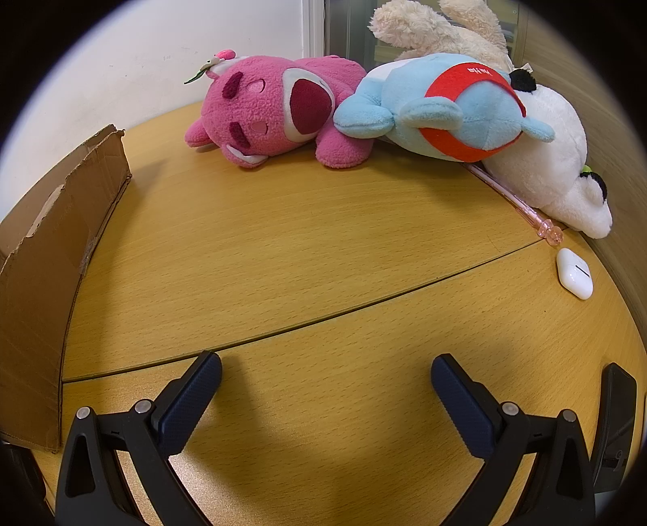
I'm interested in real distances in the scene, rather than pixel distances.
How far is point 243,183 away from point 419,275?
0.551 ft

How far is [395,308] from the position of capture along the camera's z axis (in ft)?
0.43

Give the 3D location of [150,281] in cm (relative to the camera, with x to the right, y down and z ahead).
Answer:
(-11.9, 0.1, 14.0)

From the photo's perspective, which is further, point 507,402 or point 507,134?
point 507,134

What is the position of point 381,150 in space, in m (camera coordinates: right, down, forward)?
(0.063, -0.145, 0.248)

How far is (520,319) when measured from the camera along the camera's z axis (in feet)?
0.40

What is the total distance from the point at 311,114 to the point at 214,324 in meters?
0.19

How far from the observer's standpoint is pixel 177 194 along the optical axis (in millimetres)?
202

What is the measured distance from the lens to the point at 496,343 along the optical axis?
0.376 ft

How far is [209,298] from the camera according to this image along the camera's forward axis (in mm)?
133

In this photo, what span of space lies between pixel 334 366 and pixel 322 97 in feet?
0.73

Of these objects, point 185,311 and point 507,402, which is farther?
point 185,311

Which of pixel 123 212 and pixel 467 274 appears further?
pixel 123 212

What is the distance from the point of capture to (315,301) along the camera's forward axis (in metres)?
0.13

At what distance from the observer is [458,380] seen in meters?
0.08

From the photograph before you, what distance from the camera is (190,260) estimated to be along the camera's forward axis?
15.0cm

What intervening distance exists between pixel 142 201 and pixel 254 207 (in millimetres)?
142

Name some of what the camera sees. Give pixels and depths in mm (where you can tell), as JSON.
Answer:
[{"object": "white plush", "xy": [554, 162]}, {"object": "box wall", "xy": [53, 259]}, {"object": "red band", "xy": [441, 143]}, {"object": "pink pen", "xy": [522, 206], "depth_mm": 186}, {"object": "white earbud case", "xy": [574, 273]}, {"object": "pink plush bear", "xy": [279, 109], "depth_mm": 174}]
